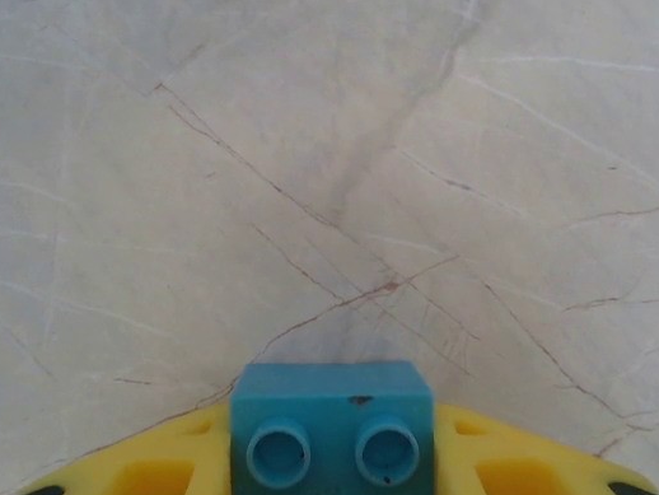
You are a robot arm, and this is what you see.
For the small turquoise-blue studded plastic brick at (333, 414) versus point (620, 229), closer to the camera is the small turquoise-blue studded plastic brick at (333, 414).
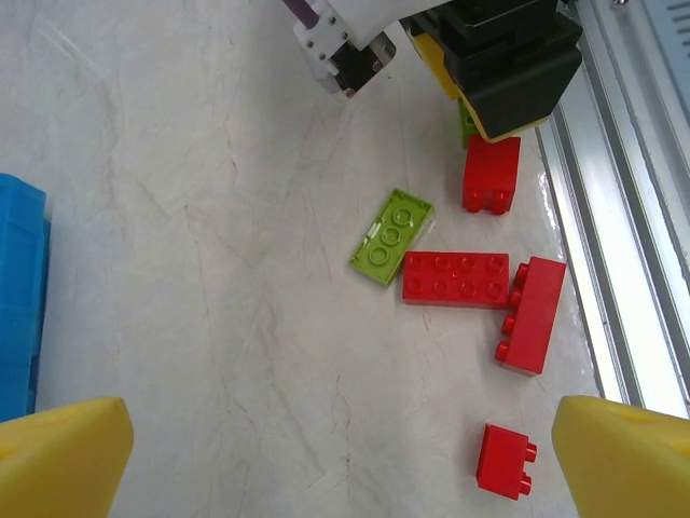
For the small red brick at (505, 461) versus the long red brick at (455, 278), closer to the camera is the small red brick.
